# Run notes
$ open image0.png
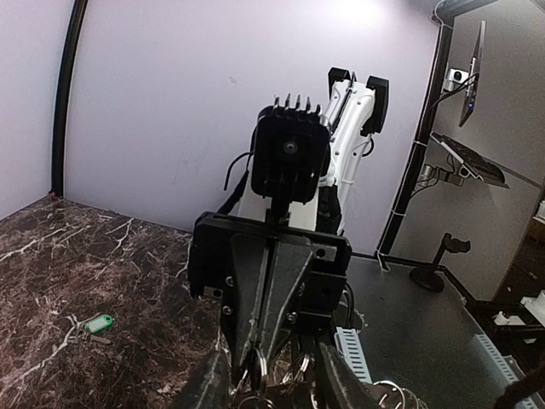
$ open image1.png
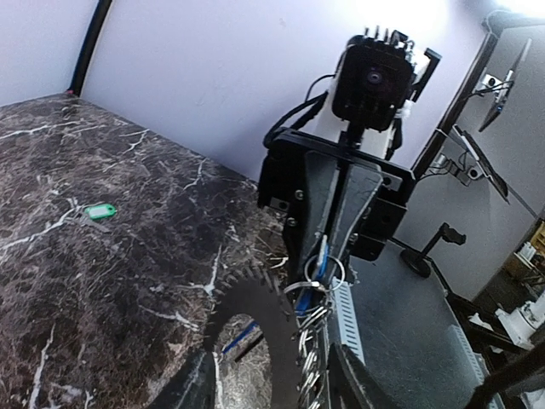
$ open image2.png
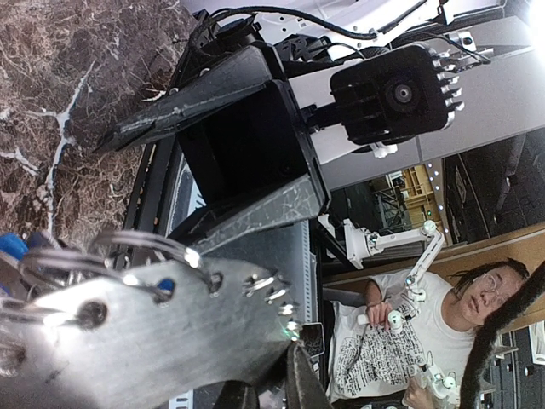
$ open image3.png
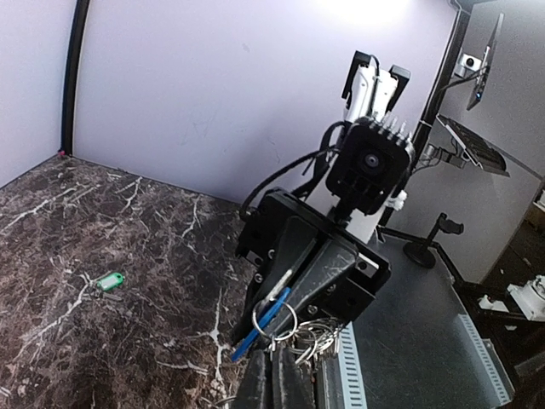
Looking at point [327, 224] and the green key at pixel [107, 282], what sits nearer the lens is point [327, 224].
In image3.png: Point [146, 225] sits 22.9 inches from the camera.
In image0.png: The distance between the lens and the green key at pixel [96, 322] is 14.4 inches.
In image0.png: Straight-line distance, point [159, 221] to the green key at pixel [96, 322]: 18.2 inches.
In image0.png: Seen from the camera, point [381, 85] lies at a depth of 14.8 inches.
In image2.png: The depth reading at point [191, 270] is 2.6 inches.
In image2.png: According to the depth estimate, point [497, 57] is 17.7 inches from the camera.
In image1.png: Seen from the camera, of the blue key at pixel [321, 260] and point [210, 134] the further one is point [210, 134].
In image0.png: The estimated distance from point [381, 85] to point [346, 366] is 15.7 inches.
